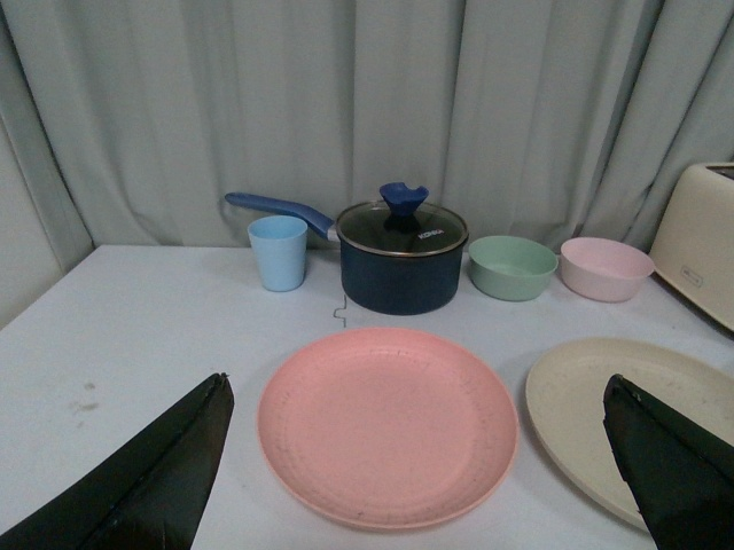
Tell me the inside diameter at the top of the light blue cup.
approximately 6.9 cm
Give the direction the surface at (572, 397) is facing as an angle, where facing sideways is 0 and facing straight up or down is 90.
approximately 85 deg
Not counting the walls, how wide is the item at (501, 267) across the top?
approximately 10.8 cm
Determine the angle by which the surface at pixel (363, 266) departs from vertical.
approximately 8 deg
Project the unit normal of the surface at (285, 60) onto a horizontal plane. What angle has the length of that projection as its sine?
approximately 85 deg
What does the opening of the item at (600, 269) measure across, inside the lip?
approximately 11.3 cm
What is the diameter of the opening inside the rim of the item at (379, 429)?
approximately 21.3 cm
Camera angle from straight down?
approximately 60 deg
